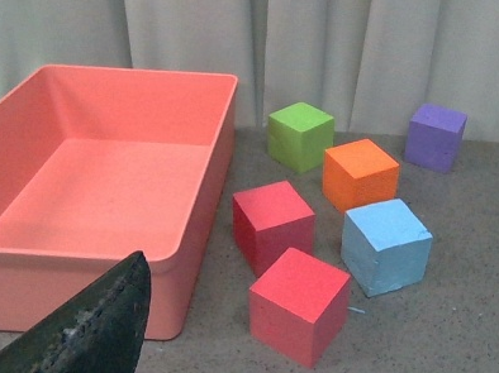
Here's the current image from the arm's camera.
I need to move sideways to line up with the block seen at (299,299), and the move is 18 mm to the left.
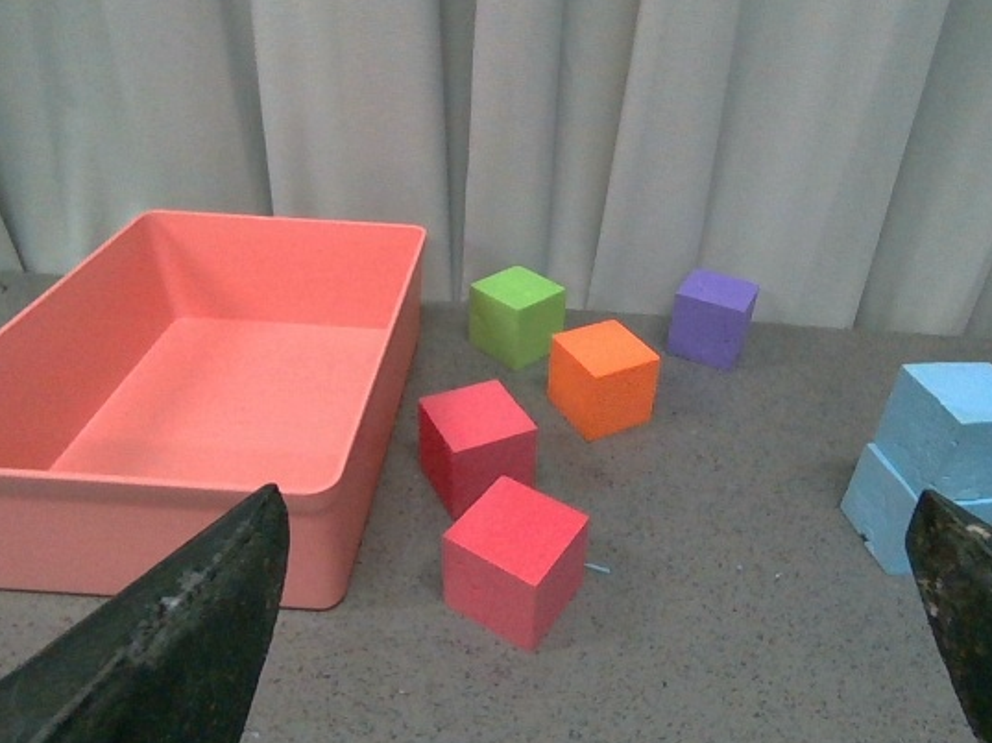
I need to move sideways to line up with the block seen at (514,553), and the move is 15 mm to the left.
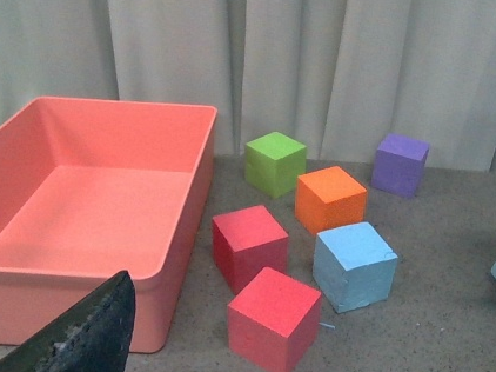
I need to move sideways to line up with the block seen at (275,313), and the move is 17 mm to the left.
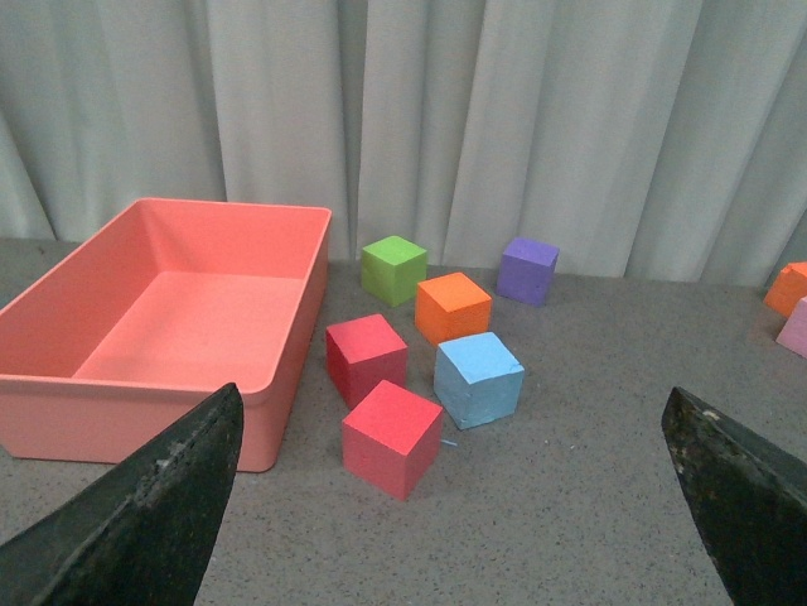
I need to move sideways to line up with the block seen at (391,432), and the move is 18 mm to the left.
